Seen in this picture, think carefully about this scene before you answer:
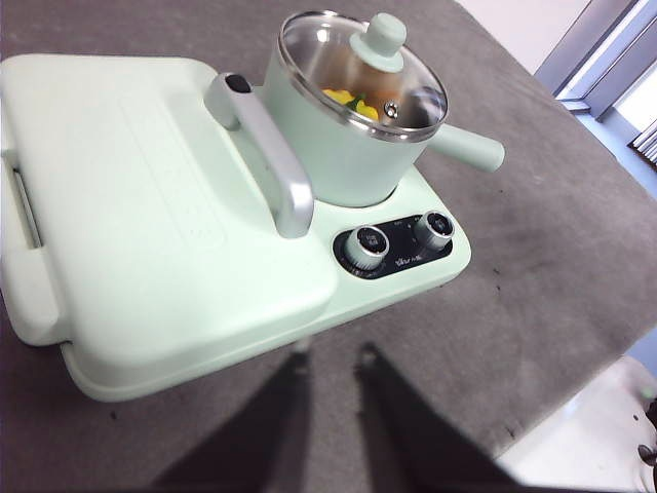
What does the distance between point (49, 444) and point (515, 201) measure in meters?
0.581

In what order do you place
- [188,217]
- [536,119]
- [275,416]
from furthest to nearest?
[536,119] → [188,217] → [275,416]

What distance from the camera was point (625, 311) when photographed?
1.928ft

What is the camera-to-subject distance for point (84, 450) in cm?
28.0

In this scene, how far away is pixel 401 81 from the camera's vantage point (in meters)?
0.402

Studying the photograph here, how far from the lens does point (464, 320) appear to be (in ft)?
1.539

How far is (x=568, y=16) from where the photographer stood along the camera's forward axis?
143.1 cm

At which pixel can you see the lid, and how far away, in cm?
[411,97], 40.8 cm

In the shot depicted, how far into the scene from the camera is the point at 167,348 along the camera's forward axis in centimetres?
25.1

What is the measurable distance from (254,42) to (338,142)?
340mm

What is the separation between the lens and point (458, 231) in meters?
0.461

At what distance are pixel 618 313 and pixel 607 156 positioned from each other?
39.8 centimetres

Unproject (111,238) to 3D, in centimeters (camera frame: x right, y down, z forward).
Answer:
(-13.1, -0.5, 27.2)

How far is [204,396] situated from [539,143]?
2.239 ft

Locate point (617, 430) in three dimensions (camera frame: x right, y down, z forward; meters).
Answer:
(0.276, 0.181, 0.459)

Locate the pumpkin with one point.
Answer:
(348,99)

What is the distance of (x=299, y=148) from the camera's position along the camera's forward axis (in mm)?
377

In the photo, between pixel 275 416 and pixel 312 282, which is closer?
pixel 275 416
